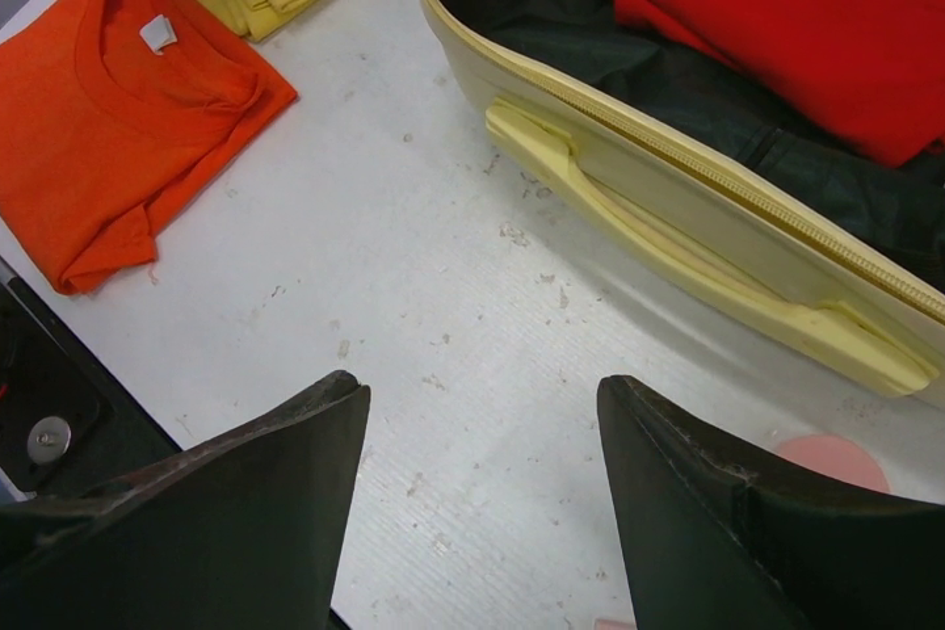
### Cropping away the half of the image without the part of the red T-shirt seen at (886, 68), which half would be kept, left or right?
right

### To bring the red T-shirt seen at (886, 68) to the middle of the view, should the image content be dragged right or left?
left

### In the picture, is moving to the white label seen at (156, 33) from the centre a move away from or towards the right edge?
away from

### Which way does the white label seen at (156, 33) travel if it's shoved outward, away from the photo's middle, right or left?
left

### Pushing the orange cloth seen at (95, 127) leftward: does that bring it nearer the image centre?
no

